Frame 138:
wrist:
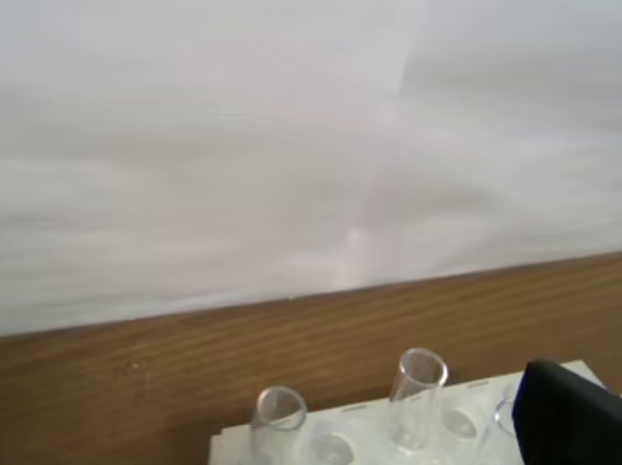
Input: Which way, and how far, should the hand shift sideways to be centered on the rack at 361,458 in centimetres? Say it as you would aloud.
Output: right by four centimetres
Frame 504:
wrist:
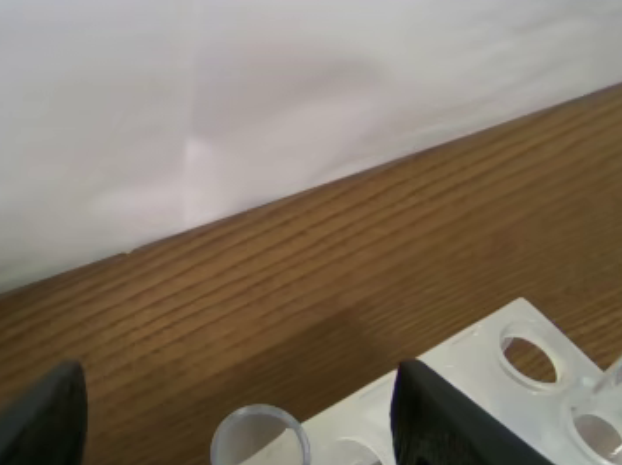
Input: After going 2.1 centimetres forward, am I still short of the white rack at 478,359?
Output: yes
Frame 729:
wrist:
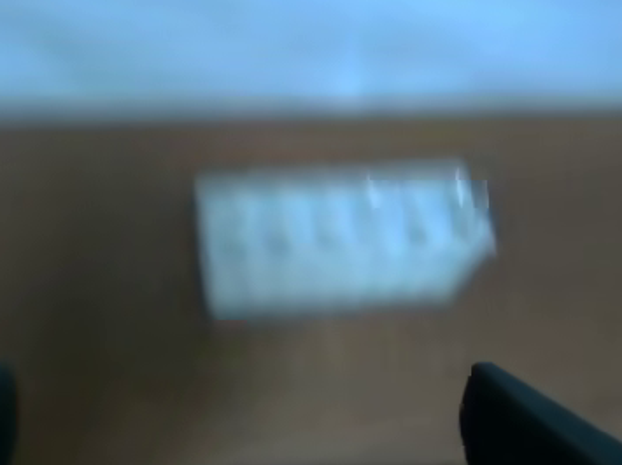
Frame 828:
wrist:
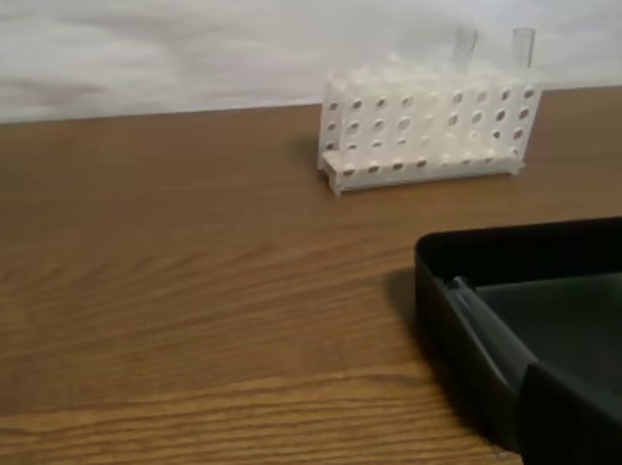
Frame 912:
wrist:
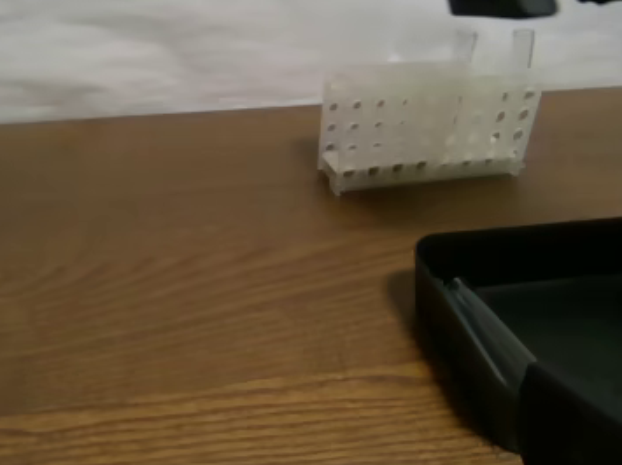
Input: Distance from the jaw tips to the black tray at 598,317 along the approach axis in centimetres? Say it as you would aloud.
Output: twenty-two centimetres
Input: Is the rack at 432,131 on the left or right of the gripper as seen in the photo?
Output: right
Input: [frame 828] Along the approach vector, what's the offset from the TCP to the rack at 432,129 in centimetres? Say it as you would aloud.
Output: thirty-eight centimetres
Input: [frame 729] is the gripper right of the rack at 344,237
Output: no
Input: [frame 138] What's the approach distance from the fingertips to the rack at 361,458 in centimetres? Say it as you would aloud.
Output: seven centimetres
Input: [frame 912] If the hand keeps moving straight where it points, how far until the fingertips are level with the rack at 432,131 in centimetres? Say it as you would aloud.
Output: thirty-eight centimetres
